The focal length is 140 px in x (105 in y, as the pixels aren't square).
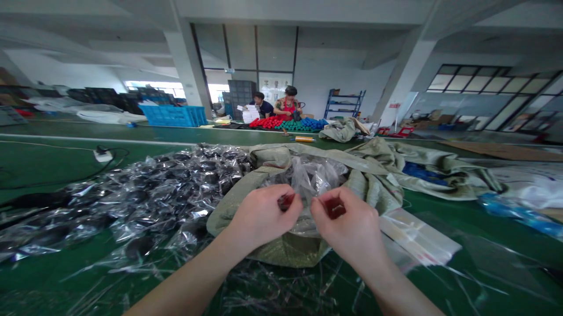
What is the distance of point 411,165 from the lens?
812 millimetres

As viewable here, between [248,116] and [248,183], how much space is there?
2031 mm

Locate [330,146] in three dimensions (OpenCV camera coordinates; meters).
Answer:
(0.426, -0.166, 1.299)

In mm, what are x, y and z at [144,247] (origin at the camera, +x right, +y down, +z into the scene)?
(-331, 272, 319)

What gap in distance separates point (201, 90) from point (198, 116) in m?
3.328

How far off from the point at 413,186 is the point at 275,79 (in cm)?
478.3

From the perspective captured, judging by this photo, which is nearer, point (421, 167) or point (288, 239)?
point (288, 239)

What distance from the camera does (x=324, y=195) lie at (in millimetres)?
201

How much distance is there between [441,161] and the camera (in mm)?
761

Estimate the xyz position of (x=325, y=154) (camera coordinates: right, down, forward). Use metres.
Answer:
(0.159, -0.027, 0.548)

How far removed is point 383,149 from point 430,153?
0.879 feet

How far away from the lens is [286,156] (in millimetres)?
486

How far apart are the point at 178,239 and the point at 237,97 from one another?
752.3 cm

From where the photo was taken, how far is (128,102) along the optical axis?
5.302 meters

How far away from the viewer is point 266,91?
13.746ft

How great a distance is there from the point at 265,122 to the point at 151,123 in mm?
1336

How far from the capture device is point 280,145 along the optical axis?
57.6 centimetres

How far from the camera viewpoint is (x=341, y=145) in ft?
4.403

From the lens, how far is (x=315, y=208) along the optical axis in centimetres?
18.6
